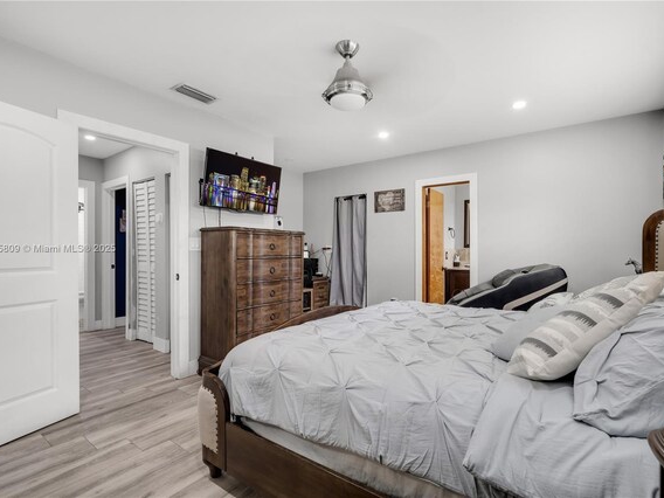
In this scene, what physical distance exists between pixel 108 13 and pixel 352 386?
2.46 meters

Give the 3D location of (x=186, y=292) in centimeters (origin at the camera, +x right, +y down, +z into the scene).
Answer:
(-139, 42, 327)

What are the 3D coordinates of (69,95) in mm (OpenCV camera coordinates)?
(-1931, -1133, 2544)

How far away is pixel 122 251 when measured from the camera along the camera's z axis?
5.19 metres

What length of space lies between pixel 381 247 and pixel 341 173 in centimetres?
145

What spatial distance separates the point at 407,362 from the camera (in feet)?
4.47

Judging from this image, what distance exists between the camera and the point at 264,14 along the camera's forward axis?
1998 mm

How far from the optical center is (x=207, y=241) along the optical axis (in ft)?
10.9

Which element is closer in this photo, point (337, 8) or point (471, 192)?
point (337, 8)

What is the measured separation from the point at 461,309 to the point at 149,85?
311cm

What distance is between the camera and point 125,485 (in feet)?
5.68

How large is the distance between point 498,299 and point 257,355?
104 inches

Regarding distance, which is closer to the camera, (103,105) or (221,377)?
(221,377)

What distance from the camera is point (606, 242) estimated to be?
11.6 ft

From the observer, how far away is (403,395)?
3.79ft

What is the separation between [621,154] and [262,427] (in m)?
4.24

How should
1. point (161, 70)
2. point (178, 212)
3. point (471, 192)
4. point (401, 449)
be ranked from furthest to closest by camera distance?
point (471, 192) > point (178, 212) > point (161, 70) > point (401, 449)

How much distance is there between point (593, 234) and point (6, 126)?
16.7 ft

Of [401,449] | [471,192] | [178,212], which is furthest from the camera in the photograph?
[471,192]

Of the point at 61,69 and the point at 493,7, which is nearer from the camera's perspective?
the point at 493,7

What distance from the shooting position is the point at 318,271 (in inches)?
236

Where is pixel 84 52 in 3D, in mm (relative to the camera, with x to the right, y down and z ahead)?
(-1716, -1370, 2398)

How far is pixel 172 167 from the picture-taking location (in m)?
3.25
